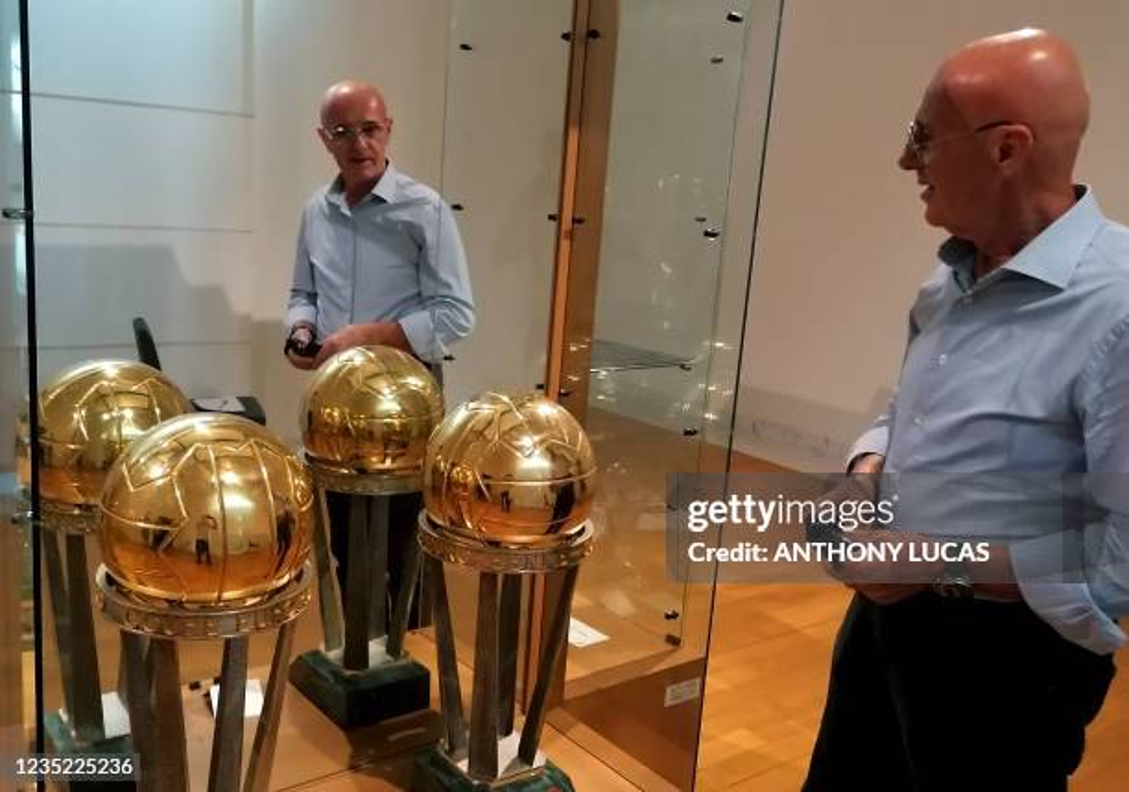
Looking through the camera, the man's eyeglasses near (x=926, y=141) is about 186 cm away.
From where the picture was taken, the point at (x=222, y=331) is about 213 cm away.
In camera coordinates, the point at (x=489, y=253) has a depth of 239 cm.
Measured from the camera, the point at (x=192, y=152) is 208 cm away.
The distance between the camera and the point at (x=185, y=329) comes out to 210 cm.
